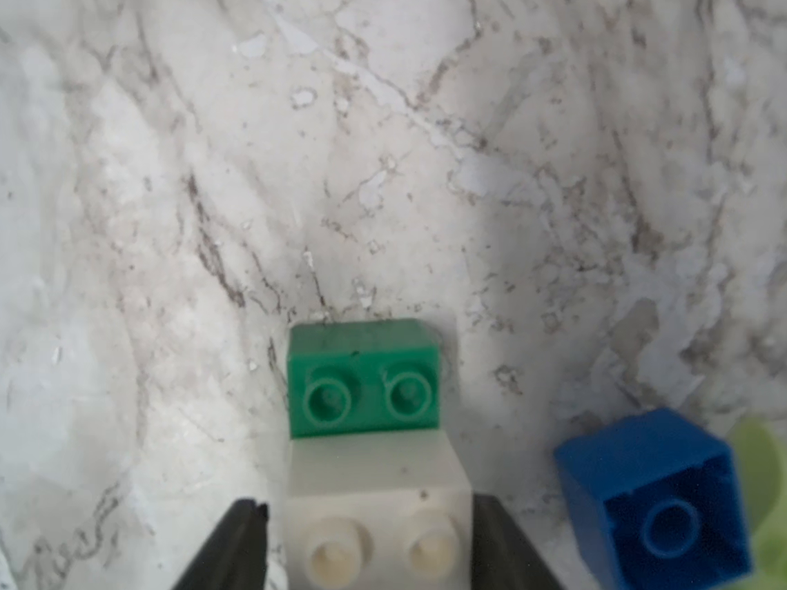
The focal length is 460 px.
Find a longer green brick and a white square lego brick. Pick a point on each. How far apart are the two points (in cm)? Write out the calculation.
Longer green brick: at (364, 370), depth ≈ 9.5 cm
White square lego brick: at (378, 511), depth ≈ 7.9 cm
Difference across the image ≈ 1.9 cm
Depth difference = 9.5 − 7.9 = 1.6 cm
Total distance = √(difference across the image² + depth difference²) = √(1.9² + 1.6²) = 2.5 cm
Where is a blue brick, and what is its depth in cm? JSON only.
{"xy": [649, 488], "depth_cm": 10.5}
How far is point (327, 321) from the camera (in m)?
0.11
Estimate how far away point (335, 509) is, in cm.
7.8
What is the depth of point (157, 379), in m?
0.11
